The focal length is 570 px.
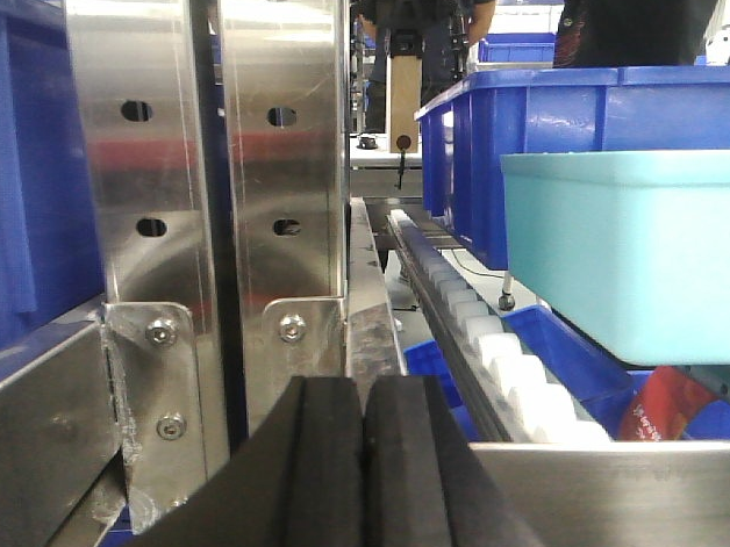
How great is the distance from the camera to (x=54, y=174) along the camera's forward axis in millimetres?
302

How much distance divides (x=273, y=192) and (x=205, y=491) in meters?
0.179

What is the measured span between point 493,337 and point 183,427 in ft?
0.694

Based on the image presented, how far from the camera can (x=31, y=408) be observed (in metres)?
0.229

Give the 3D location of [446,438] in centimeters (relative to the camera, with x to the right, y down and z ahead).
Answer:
(1.3, 2.6, 9.2)

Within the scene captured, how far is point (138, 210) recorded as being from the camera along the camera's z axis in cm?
24.4

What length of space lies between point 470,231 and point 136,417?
0.396 m

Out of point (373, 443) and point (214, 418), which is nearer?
point (373, 443)

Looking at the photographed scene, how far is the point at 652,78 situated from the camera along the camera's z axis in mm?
472

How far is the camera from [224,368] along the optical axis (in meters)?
0.274

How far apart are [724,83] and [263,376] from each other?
1.432ft

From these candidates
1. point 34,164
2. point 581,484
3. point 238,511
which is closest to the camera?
point 238,511

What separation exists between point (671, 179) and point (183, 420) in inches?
10.17

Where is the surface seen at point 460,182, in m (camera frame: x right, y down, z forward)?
(0.101, -0.096, 0.605)

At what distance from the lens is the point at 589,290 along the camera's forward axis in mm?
332

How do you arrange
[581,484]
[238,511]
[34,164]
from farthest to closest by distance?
1. [34,164]
2. [581,484]
3. [238,511]

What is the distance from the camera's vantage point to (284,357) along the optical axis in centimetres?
27.9

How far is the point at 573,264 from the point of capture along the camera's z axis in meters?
0.349

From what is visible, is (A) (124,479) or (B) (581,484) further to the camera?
(A) (124,479)

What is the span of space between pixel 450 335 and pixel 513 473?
0.779 ft

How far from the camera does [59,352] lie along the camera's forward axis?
24.1cm

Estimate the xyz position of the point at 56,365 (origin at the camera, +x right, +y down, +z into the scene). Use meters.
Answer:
(-0.129, 0.038, 0.241)

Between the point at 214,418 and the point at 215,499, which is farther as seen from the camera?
the point at 214,418
